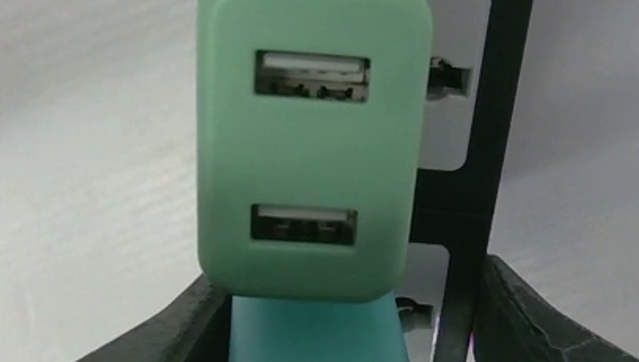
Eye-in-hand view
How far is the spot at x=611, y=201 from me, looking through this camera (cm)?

About 15.8 centimetres.

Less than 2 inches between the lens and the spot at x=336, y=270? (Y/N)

N.

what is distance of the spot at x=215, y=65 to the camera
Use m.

About 0.073 metres.

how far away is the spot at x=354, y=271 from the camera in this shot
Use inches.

About 3.3 inches.

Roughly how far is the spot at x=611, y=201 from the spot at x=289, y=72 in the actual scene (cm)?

About 11.2 centimetres.

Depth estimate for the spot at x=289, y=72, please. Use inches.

About 3.0 inches.

